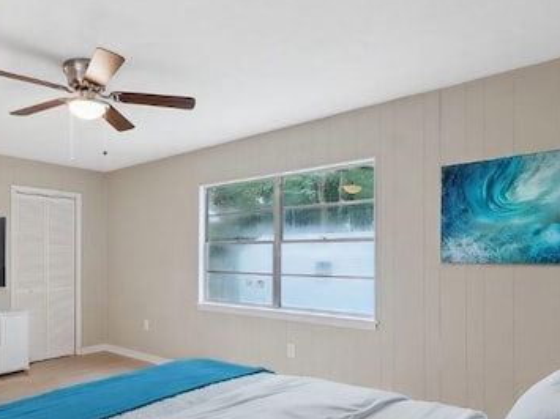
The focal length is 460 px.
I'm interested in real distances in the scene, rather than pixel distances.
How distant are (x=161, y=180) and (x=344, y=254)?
8.22ft

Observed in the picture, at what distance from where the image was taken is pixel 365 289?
393 centimetres

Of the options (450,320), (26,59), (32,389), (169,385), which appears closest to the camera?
(169,385)

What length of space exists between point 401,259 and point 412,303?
0.34 metres

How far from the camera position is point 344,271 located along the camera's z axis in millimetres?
4058

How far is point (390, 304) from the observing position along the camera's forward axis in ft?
12.0

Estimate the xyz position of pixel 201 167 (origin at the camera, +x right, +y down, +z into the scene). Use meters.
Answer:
(-0.90, -0.45, 5.04)

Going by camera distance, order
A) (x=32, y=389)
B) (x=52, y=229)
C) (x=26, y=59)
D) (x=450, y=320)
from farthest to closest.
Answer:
1. (x=52, y=229)
2. (x=32, y=389)
3. (x=450, y=320)
4. (x=26, y=59)

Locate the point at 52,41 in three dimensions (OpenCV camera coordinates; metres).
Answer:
(-1.28, -0.94, 2.49)

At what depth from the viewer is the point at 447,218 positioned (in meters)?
3.46

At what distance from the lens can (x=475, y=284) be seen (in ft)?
10.9

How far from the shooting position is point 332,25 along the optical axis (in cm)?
256

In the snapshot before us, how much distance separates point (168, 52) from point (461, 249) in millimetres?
2357

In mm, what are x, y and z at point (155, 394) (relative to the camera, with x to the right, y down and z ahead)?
(-582, 867, 1993)

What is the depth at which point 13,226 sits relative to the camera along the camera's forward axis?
196 inches

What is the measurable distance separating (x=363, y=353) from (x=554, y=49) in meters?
2.38

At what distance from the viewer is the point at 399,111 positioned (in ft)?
12.3

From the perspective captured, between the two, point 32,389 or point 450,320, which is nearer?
point 450,320

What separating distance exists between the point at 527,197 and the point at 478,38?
105cm

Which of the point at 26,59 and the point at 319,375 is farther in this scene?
the point at 319,375

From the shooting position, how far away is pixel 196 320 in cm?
490

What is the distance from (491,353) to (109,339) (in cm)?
460

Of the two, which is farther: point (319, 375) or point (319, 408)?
point (319, 375)
